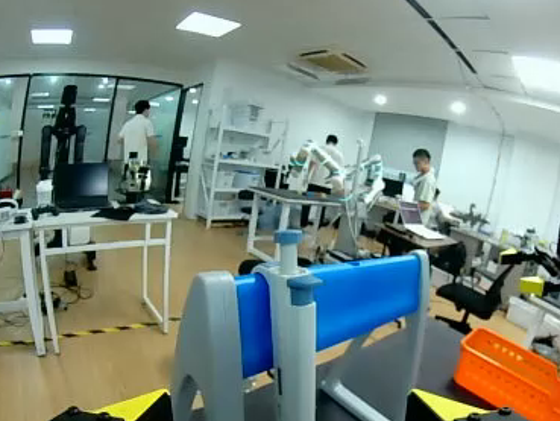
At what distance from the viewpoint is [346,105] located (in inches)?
236.85

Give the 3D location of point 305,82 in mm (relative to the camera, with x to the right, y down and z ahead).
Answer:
(418, -2201, 5204)

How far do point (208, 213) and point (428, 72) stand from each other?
11.488 feet

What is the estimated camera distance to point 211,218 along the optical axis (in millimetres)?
4544

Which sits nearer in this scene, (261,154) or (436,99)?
(436,99)

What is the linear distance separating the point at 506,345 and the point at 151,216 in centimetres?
157.6

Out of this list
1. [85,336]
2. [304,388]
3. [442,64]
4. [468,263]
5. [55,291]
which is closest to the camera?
[304,388]

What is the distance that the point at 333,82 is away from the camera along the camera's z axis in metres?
4.795

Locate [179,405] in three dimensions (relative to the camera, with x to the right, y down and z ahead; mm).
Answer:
(-91, 166, 236)

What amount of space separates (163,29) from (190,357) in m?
4.243

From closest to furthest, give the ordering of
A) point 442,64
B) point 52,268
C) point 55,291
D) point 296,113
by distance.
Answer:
1. point 55,291
2. point 52,268
3. point 442,64
4. point 296,113

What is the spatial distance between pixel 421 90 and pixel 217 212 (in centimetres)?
339.2

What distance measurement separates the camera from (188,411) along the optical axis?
0.246m

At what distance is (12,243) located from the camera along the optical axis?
2718mm

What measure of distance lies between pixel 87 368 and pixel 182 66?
16.660ft

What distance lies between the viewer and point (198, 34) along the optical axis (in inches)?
139.83

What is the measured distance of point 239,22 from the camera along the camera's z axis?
122.08 inches

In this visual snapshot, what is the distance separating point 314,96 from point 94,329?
16.622 ft

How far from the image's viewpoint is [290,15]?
2.821 m

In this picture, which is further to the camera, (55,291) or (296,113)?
(296,113)

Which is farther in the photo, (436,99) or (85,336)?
(436,99)

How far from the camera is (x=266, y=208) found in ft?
15.574

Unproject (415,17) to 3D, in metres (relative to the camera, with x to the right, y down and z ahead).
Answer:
(1.116, -1.745, 2.264)
